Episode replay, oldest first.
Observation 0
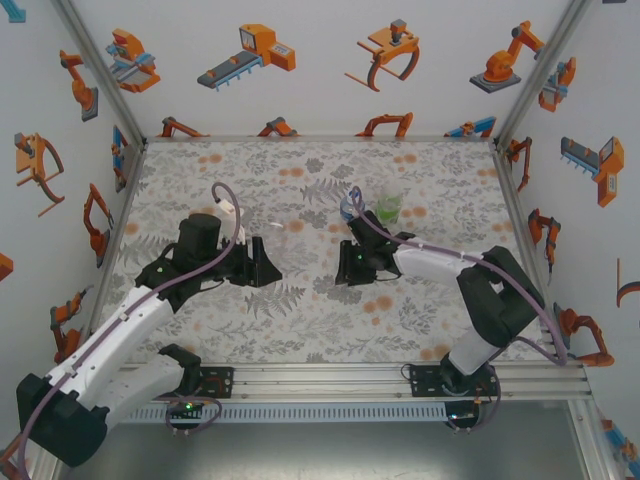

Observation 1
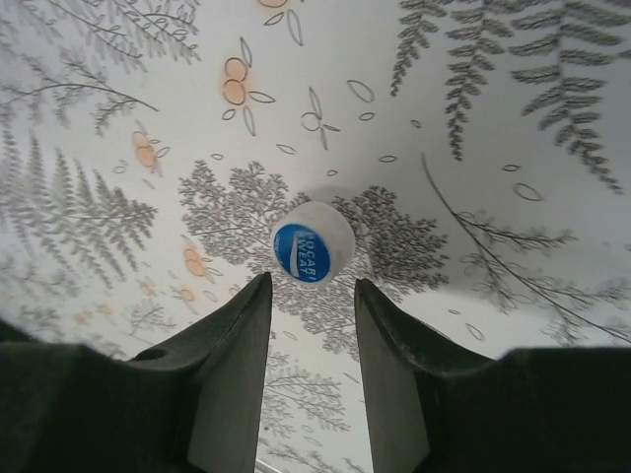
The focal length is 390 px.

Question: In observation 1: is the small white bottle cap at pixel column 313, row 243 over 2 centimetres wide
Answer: yes

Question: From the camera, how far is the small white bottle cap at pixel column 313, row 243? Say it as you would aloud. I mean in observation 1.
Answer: thirteen centimetres

